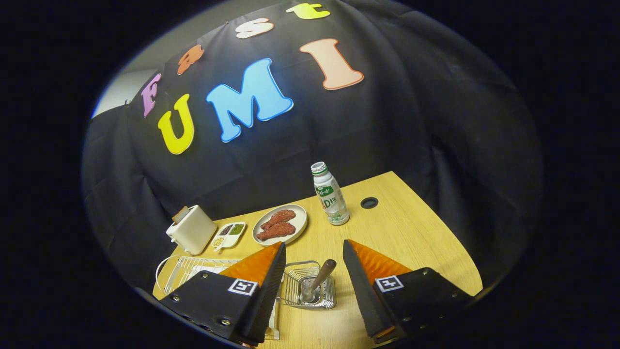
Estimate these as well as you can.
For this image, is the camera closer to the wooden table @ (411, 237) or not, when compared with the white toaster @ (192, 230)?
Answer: Yes.
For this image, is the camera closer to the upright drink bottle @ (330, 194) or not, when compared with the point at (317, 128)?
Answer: Yes.
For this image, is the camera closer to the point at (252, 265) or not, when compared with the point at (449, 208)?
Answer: Yes.
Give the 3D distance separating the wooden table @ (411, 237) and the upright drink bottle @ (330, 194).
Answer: About 21.5 centimeters.
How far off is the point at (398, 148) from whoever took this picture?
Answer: About 55.4 centimeters.
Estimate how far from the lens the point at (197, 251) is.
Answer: About 44.7 centimeters.
